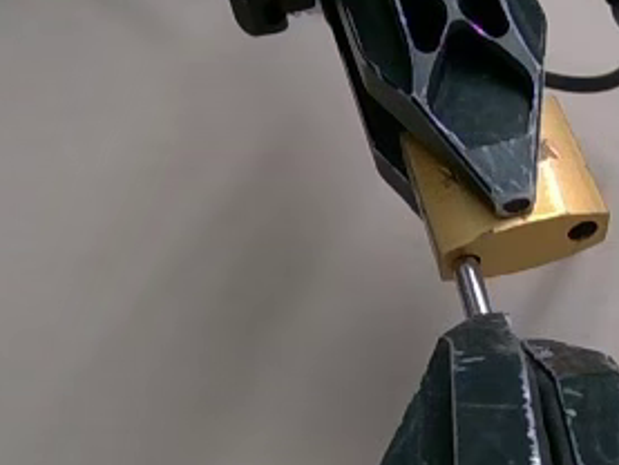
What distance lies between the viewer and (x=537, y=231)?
120 mm

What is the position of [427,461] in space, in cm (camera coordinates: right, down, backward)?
(1.0, 1.9, -7.0)

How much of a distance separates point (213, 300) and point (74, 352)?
37mm

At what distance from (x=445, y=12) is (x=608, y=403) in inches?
2.85

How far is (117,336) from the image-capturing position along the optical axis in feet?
0.765

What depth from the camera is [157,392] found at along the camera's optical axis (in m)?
0.225

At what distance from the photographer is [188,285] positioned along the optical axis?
0.245m

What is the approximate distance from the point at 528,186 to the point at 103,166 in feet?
0.570

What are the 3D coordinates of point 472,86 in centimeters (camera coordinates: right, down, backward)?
(2.3, -2.1, -12.7)

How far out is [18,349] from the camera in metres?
0.229

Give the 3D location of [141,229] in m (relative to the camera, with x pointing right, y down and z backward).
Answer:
(-0.045, 0.000, -0.255)

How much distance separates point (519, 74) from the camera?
125 mm

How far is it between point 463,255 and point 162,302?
13.5 cm

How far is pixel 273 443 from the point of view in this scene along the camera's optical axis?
0.219 meters

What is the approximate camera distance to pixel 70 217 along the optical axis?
25.5cm

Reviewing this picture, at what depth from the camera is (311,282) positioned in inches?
9.86
